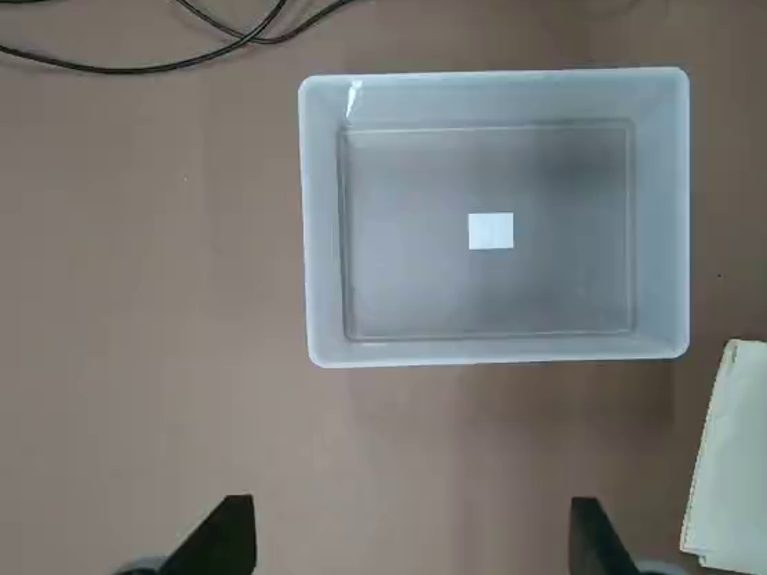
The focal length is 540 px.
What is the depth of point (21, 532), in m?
0.565
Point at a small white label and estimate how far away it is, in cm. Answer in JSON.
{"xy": [491, 230], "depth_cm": 54.8}
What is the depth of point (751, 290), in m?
0.549
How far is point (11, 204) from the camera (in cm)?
54.2
